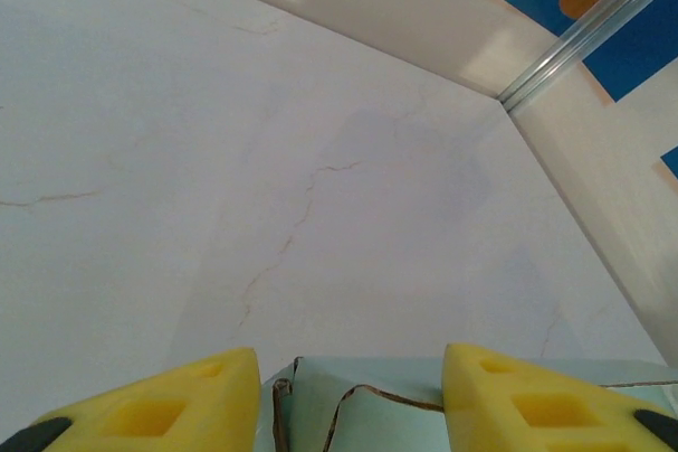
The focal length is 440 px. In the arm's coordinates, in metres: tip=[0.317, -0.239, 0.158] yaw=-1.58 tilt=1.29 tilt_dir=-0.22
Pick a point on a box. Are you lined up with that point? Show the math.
Box: at (398, 430)
Where the gripper would land if lowered straight down: (342, 373)
Error right in the image ≈ 0.017 m
Error up in the image ≈ -0.008 m
Image right, in the arm's axes = (cos(yaw), sin(yaw)) = (cos(-1.58), sin(-1.58)) = (-0.009, -1.000)
Image up, in the arm's axes = (-sin(yaw), cos(yaw)) = (1.000, -0.009)
Move = error right × image right + error up × image up = 0.017 × (-0.009, -1.000) + (-0.008) × (1.000, -0.009) = (-0.008, -0.017) m
New position = tip + move = (0.317, -0.239) + (-0.008, -0.017) = (0.309, -0.256) m
Length of the move = √((-0.008)² + (-0.017)²) = 0.019 m
Lined up (within 0.02 m)? 0.019 < 0.02, so yes
